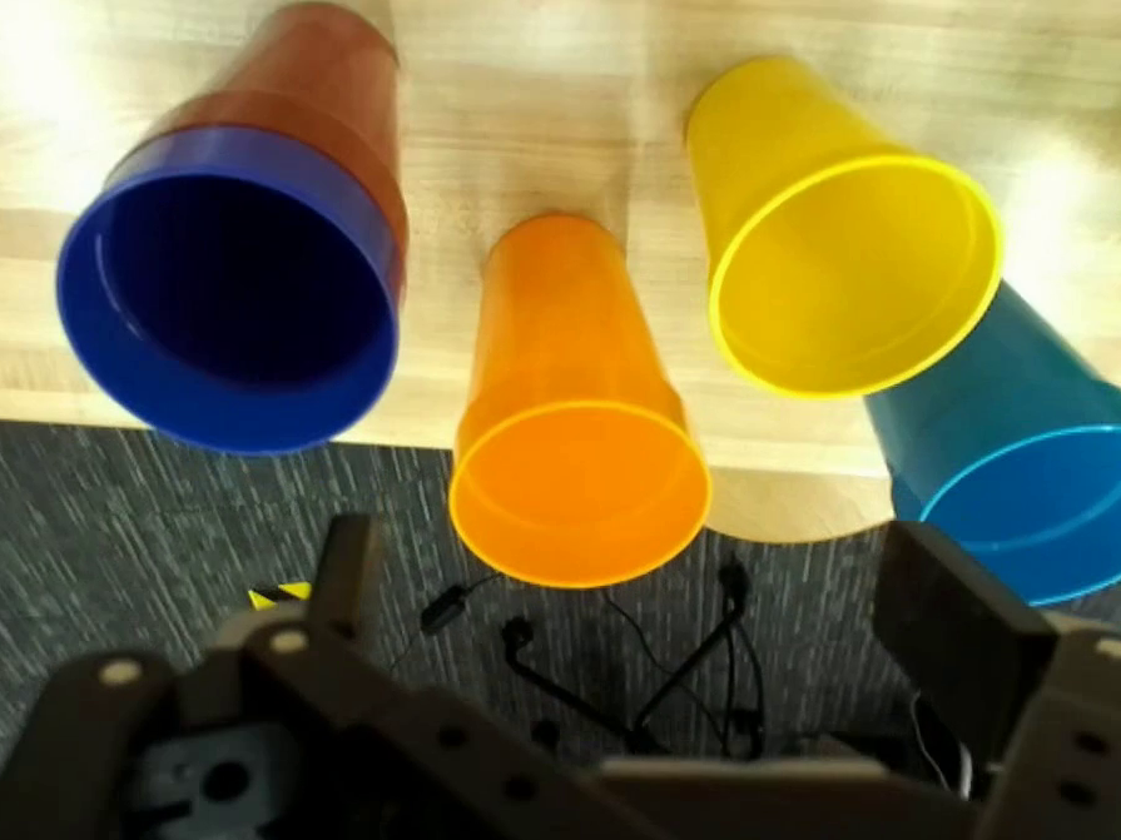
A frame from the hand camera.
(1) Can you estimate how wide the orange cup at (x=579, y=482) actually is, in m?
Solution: I'd put it at 0.075 m.
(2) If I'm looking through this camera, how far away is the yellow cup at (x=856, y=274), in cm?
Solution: Its depth is about 33.2 cm.
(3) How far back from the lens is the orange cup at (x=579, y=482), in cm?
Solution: That's 36.4 cm.
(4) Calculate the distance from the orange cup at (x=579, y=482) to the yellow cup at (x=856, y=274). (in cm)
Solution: Roughly 12.6 cm.
